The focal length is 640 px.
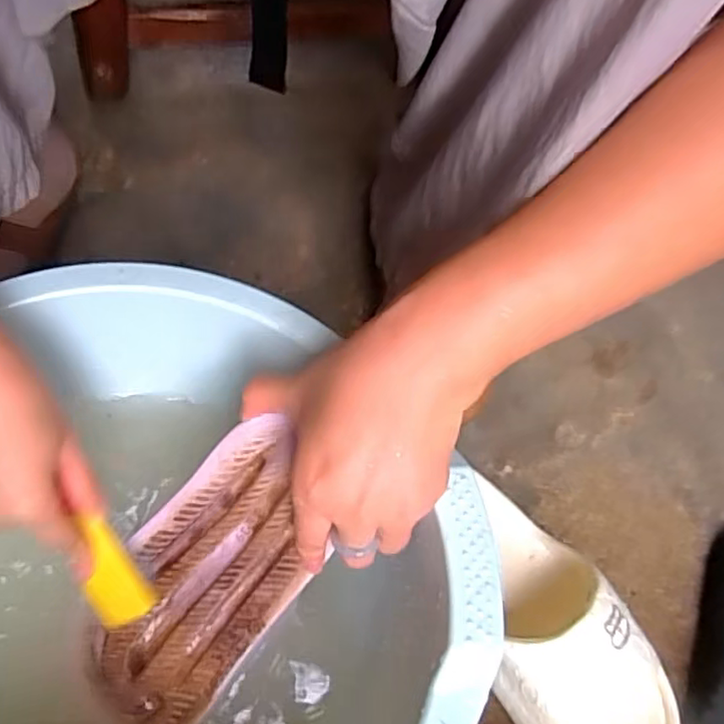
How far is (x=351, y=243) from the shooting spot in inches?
24.02

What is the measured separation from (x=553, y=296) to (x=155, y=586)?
28.5 centimetres

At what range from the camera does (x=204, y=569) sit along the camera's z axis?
0.38 m

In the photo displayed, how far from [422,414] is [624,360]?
0.37 metres

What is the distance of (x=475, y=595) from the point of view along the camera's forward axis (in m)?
0.32

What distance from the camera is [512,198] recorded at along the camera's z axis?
32.1 cm

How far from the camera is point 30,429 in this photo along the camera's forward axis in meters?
0.29

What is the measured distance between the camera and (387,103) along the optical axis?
68.7cm

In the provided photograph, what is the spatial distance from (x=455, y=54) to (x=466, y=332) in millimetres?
139

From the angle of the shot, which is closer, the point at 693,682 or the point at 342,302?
the point at 693,682

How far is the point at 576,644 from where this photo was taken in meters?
0.41

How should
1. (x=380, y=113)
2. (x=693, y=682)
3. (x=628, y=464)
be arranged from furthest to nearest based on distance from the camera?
(x=380, y=113)
(x=628, y=464)
(x=693, y=682)

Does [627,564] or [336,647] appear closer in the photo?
[336,647]

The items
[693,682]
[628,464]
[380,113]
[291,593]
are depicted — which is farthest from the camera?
[380,113]

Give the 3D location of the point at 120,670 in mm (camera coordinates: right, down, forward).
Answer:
(-153, 196, 364)

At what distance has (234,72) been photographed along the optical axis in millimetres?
674

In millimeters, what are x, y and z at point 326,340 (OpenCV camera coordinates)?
(-24, -10, 373)

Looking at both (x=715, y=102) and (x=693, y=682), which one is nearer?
(x=715, y=102)

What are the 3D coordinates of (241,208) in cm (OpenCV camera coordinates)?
(-11.6, -13.8, 60.1)

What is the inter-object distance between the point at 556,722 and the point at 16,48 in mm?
506

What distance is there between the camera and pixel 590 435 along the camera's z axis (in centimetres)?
56.0

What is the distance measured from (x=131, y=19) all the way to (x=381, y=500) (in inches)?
20.42

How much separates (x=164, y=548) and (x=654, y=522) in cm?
37.6
